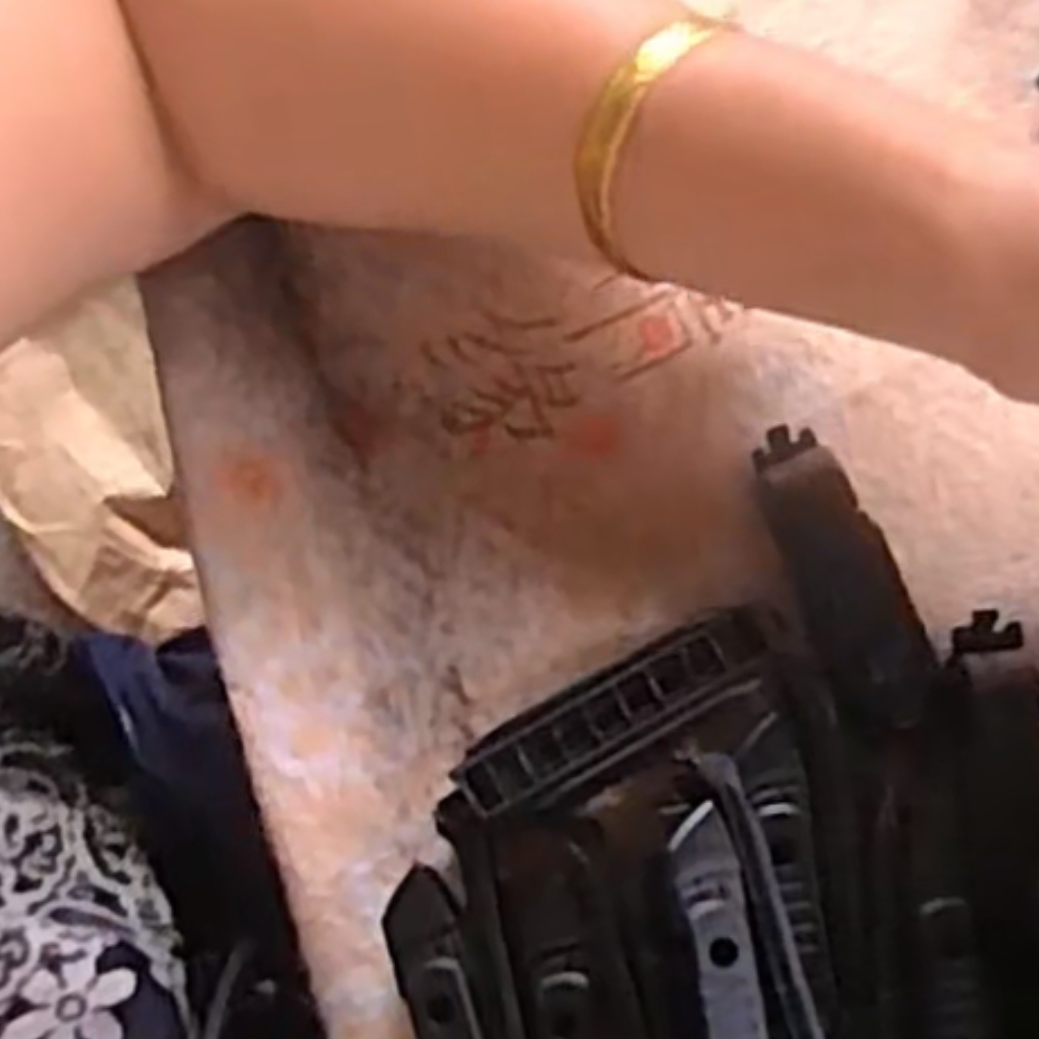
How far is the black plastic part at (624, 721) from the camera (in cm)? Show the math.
Endpoints: (439, 824), (771, 634)
Actual size ≈ 8.2 cm
Apparent size = √((771 − 439)² + (824 − 634)²) = 383 px
Focal length ≈ 1380 px
Distance = focal length × actual size ÷ apparent size = 1380 × 8.2 ÷ 383 = 29.5 cm
